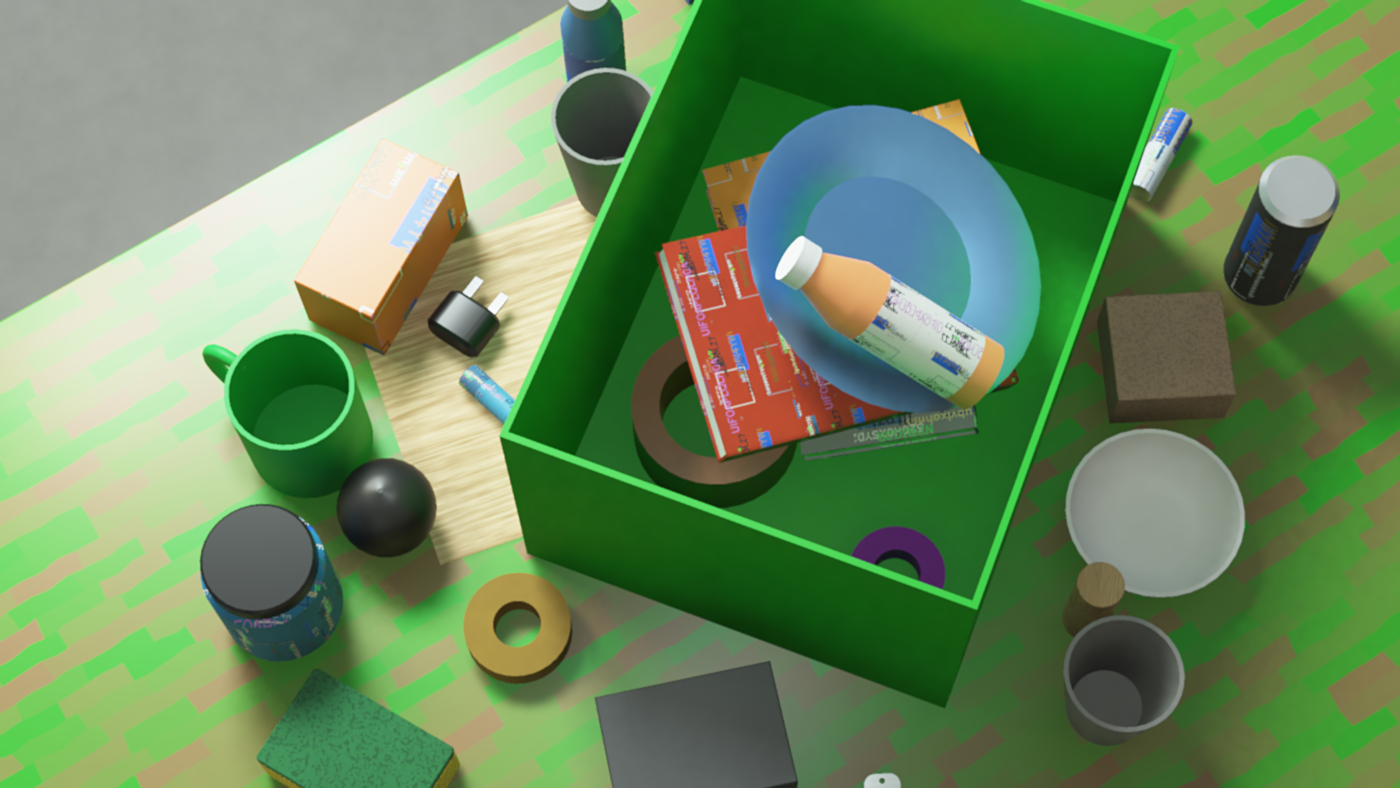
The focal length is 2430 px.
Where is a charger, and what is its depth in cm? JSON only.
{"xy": [466, 320], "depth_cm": 168.7}
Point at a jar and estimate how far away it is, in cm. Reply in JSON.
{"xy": [271, 582], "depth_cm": 153.5}
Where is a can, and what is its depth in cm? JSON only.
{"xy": [1281, 230], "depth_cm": 160.3}
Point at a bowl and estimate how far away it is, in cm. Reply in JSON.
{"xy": [1156, 511], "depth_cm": 165.2}
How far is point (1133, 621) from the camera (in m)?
1.543
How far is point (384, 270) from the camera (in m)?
1.655
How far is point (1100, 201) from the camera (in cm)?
174.2
